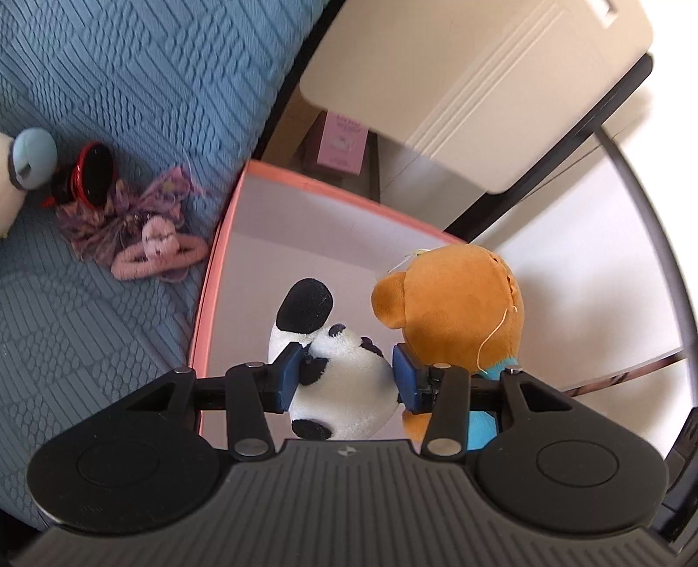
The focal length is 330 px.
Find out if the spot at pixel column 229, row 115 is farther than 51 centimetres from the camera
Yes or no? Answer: No
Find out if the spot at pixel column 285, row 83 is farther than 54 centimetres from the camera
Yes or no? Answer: No
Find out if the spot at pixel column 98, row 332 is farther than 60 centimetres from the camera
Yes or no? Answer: No
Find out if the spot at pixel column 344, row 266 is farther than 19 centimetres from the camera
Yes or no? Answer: Yes
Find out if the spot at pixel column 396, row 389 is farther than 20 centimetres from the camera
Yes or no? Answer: No
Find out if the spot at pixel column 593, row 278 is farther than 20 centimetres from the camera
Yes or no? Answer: Yes
